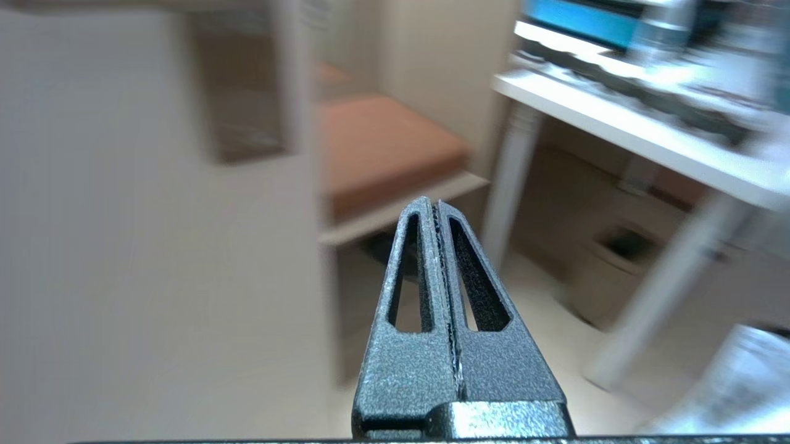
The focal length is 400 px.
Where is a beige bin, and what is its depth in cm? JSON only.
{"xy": [615, 259], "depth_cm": 113.8}
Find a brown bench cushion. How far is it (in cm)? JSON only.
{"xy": [393, 152], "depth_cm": 105.5}
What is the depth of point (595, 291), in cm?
123.2
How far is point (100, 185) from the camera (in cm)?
32.3
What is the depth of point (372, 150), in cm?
105.0
